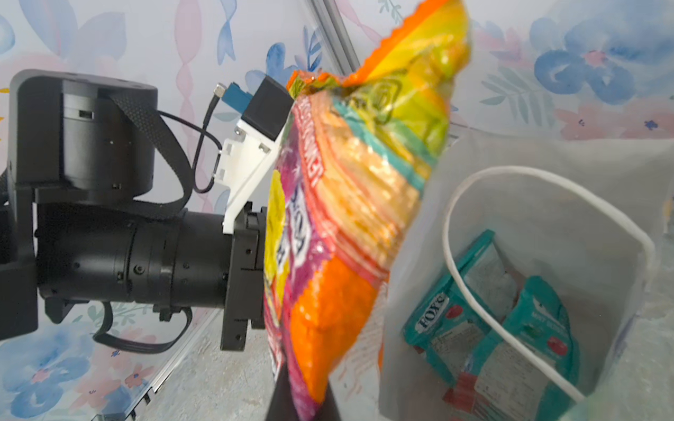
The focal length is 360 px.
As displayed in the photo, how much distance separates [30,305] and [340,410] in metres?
0.176

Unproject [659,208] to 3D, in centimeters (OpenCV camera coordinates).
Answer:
(18.3, -0.3, 22.2)

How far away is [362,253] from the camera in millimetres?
68

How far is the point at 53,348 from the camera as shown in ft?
1.636

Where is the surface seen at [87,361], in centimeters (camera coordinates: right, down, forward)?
(-39.4, 22.2, 54.7)

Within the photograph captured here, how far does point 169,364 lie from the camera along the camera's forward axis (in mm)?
614

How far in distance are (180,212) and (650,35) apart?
1.529 ft

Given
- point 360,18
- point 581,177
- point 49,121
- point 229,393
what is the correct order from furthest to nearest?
point 360,18 → point 229,393 → point 581,177 → point 49,121

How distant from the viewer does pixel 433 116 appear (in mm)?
66

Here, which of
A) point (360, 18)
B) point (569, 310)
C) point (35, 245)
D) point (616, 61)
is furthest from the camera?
point (360, 18)

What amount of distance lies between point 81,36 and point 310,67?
37.3 centimetres

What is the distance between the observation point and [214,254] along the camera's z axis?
0.212 m

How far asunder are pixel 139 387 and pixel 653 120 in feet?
2.757

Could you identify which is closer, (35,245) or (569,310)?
(35,245)

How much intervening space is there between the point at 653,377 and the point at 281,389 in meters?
0.438

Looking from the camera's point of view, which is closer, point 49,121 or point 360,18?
point 49,121

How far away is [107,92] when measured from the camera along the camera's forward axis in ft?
0.546

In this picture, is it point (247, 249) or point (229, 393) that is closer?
point (247, 249)

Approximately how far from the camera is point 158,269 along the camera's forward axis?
202mm

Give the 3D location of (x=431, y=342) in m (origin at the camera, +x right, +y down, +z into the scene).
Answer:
(0.085, 0.113, 0.347)

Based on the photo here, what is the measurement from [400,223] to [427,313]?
27.7 cm

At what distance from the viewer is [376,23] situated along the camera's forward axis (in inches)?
22.78

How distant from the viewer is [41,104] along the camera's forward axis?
0.156 metres
